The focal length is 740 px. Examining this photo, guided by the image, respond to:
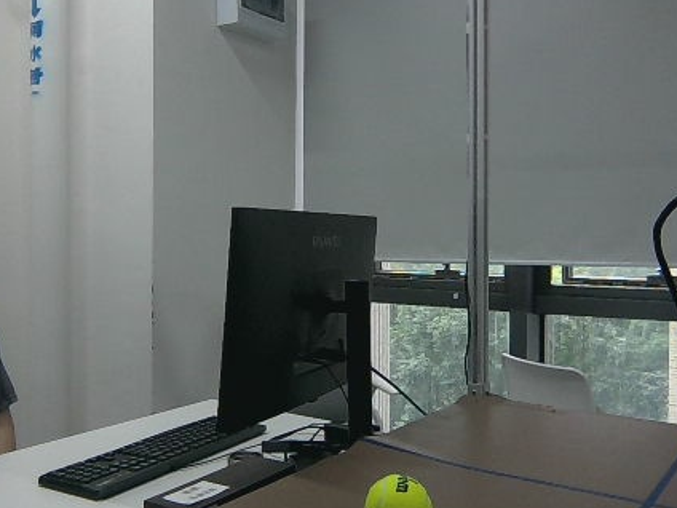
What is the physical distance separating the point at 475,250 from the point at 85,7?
5.800ft

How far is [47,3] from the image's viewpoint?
2427 millimetres

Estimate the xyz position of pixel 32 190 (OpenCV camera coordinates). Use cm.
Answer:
(-101.6, -21.0, 245.9)

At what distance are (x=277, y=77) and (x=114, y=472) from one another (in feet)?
6.416

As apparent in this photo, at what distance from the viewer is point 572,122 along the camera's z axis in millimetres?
2396

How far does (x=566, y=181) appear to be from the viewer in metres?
2.415

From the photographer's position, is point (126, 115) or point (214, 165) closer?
point (126, 115)

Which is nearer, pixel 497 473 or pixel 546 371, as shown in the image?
pixel 497 473

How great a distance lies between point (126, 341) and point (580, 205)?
1541mm

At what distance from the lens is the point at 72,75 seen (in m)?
2.522

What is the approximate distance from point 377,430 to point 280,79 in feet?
6.144

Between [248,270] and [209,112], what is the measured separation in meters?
1.642

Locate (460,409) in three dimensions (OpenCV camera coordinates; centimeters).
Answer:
(21.1, 26.9, 128.4)

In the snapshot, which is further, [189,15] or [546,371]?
[189,15]

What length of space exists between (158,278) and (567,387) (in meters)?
1.292

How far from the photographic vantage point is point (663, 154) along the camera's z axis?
7.452ft

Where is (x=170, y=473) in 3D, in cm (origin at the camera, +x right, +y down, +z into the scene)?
(-28.7, 37.4, 127.0)

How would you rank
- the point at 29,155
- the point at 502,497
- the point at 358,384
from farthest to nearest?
the point at 29,155 > the point at 358,384 > the point at 502,497

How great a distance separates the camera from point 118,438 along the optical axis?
1477mm

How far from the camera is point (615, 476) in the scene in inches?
37.58

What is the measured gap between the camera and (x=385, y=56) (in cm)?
274.5

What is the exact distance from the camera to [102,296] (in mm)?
2480

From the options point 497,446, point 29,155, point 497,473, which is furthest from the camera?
point 29,155
